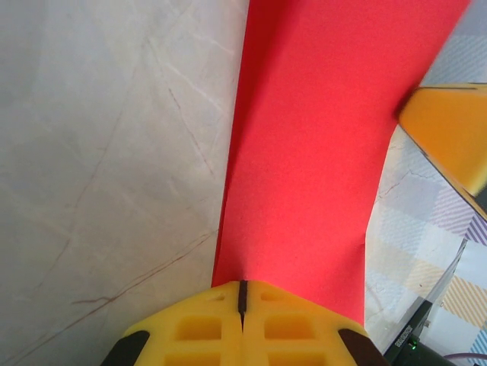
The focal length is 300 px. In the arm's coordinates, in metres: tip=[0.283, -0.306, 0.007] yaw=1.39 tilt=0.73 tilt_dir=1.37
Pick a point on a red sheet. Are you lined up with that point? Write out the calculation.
Red sheet: pixel (330, 66)
Spot straight below the gripper: (238, 294)
Gap right in the image ≈ 0.032 m
Gap up in the image ≈ 0.065 m
Image right, in the arm's axes = (cos(yaw), sin(yaw)) = (cos(1.39), sin(1.39)) = (0.180, 0.984)
Image up, in the arm's axes = (-sin(yaw), cos(yaw)) = (-0.984, 0.180)
Move = gap right · image right + gap up · image up = 0.032 · (0.180, 0.984) + 0.065 · (-0.984, 0.180) = (-0.058, 0.043) m
Target = tip + move = (0.283, -0.306) + (-0.058, 0.043) = (0.225, -0.263) m
Distance to move = √((-0.058)² + 0.043²) = 0.072 m
Lined up (within 0.02 m)? 0.072 ≥ 0.02, so no
